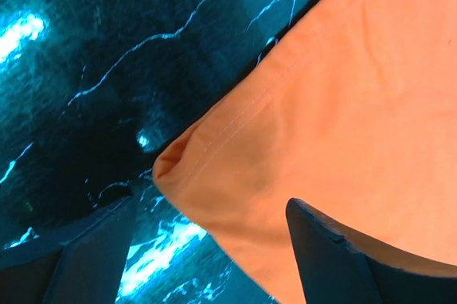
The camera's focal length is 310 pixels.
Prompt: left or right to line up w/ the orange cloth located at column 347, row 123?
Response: Right, judging by the image.

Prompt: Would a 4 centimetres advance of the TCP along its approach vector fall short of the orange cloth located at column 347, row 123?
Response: yes

